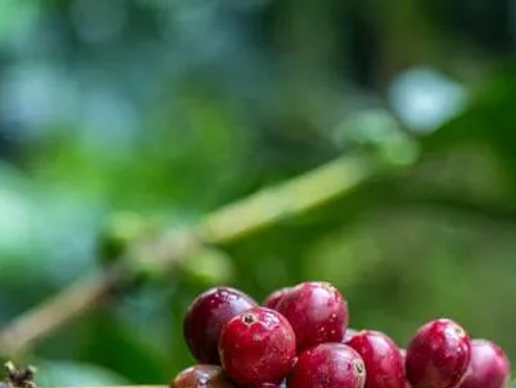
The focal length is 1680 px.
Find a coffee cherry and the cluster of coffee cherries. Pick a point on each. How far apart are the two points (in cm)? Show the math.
Coffee cherry: pixel (258, 348), depth ≈ 30.3 cm
Cluster of coffee cherries: pixel (332, 374), depth ≈ 30.7 cm
Offset across the image ≈ 1.4 cm
Depth offset = 30.7 - 30.3 = 0.4 cm
Distance = √(offset across the image² + depth offset²) = √(1.4² + 0.4²) = 1.5 cm
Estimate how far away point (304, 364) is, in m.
0.309
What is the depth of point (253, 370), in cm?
30.5
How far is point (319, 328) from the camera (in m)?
0.316
